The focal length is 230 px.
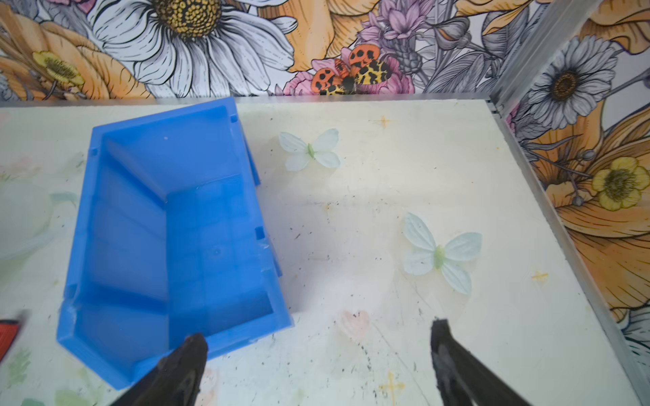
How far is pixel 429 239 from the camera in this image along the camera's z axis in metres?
0.311

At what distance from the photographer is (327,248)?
30.4 centimetres

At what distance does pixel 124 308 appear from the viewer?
0.673 feet

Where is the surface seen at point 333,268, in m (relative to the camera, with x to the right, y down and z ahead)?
(0.018, 0.067, 0.292)

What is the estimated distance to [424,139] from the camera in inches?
15.47

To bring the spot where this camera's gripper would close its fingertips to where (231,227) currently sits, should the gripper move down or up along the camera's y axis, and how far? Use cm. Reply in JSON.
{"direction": "up", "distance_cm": 3.2}

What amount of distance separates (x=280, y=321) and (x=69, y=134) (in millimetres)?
498

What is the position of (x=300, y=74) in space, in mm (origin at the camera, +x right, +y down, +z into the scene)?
(-36, -251, 437)

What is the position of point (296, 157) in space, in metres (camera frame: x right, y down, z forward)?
(-0.037, -0.086, 0.375)

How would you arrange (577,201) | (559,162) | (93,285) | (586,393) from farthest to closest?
(559,162)
(577,201)
(586,393)
(93,285)

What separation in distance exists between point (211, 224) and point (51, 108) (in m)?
0.421

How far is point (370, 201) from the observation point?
1.107 feet

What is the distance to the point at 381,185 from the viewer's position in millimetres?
350

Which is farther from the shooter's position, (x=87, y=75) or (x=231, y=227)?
(x=87, y=75)

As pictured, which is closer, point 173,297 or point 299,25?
point 173,297

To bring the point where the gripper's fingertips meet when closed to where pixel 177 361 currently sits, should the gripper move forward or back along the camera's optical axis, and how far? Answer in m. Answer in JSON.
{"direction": "back", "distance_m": 0.018}

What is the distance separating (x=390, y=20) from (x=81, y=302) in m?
0.499

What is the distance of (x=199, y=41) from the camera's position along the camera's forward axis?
38.2 centimetres

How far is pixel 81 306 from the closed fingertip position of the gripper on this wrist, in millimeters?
191

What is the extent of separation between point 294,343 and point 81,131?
0.500m

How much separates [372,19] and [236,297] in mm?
437

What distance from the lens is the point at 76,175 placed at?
358 millimetres

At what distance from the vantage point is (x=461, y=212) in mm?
330

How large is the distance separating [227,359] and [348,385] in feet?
0.438

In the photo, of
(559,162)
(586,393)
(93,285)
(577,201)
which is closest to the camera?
(93,285)

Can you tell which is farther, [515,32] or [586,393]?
[515,32]

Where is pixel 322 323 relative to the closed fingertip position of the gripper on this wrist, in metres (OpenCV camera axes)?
(0.005, 0.069, 0.170)
